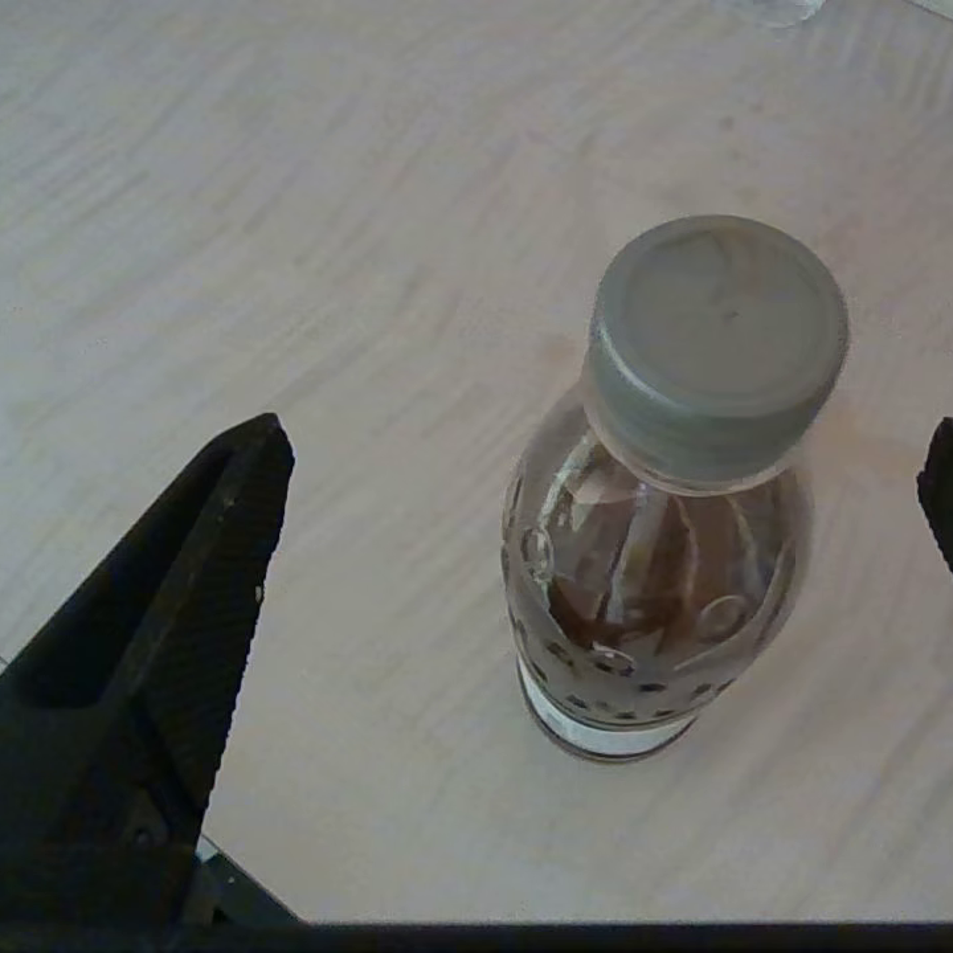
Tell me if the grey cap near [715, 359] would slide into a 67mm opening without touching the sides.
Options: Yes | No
Yes
